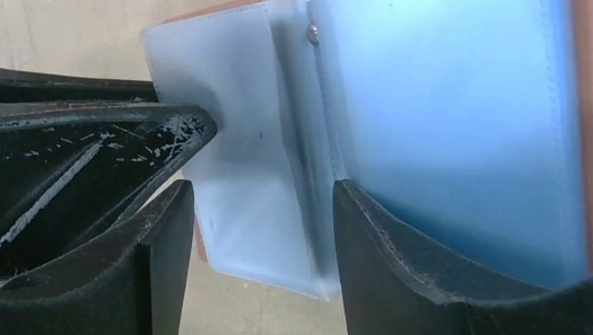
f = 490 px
### What's the distance to the point at column 142, row 221 from the camera position? (Unit: millimeters)
105 mm.

### From where the camera is, is the point at column 144, row 225 the more distant one compared to the point at column 48, row 296? (Y/N)
Y.

### Can you tell if the point at column 305, row 280 is more than 400 mm away from the camera? (Y/N)
N.

